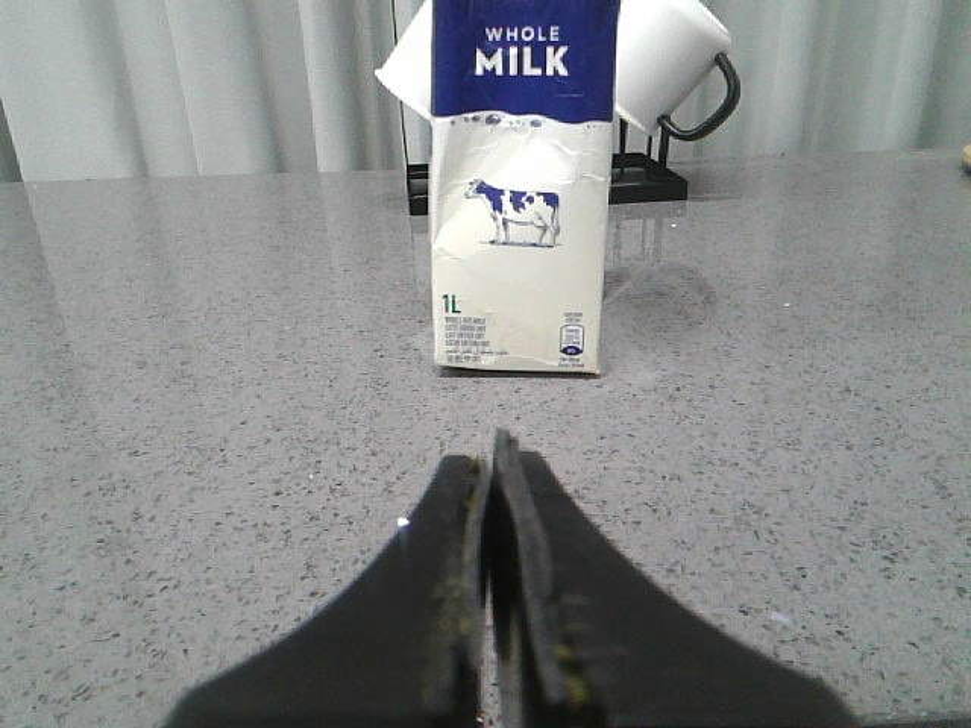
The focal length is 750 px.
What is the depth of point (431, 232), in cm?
31.0
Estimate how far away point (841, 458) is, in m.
0.27
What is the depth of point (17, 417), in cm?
31.4
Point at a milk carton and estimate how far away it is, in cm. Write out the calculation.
Pixel: (521, 67)
Endpoints: (429, 183), (608, 186)
Size in pixels = √((608 - 429)² + (186 - 183)²) = 179 px
Physical size ≈ 7.1 cm
Depth = focal length × physical size / size in pixels = 750 × 7.1 / 179 = 29.7 cm
